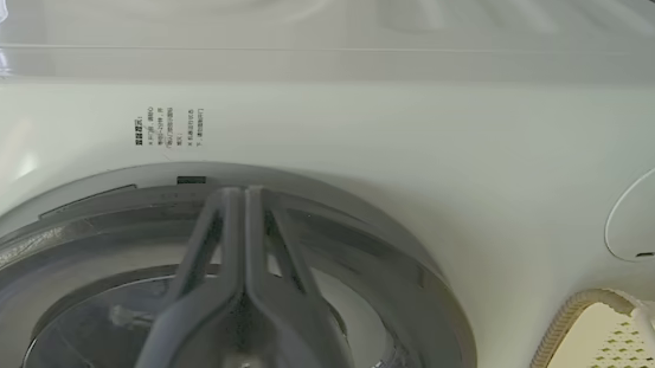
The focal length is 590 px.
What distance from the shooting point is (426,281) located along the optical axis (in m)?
0.409

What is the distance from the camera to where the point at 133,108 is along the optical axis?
331 millimetres

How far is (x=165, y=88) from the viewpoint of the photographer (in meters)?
0.329

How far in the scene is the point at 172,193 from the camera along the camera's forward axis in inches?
13.40

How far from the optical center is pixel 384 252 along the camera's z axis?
0.384m

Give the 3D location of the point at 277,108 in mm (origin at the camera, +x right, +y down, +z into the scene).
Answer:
(-30, -46, 351)

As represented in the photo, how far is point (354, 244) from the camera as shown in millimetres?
373

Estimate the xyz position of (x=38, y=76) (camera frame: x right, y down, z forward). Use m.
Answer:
(-0.169, -0.062, 0.314)

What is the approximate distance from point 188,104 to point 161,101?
17 mm

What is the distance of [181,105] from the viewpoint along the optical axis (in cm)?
33.7

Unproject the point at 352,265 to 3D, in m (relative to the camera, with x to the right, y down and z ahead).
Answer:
(0.014, 0.052, 0.387)

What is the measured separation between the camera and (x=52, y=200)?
336mm

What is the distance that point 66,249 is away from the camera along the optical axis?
0.330 meters
